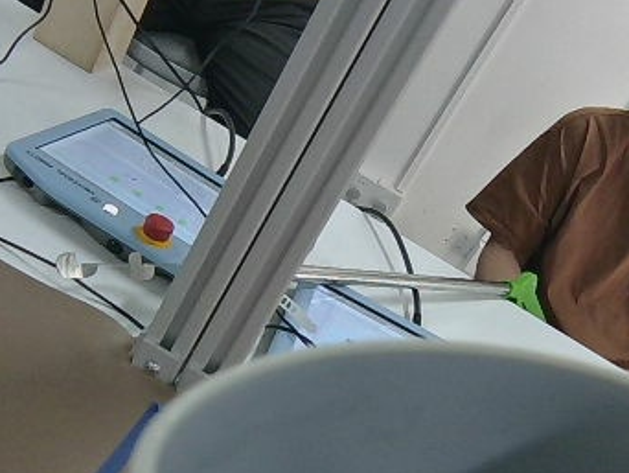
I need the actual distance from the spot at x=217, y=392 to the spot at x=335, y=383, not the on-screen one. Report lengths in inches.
roughly 0.9 inches
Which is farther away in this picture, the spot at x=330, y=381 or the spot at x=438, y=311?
the spot at x=438, y=311
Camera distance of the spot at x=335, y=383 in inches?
roughly 5.5 inches
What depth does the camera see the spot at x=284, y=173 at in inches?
roughly 18.9 inches
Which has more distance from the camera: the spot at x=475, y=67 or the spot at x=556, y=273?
the spot at x=475, y=67
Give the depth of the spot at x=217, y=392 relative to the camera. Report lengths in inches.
roughly 4.9 inches
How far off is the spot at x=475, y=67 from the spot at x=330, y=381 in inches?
roughly 89.7 inches
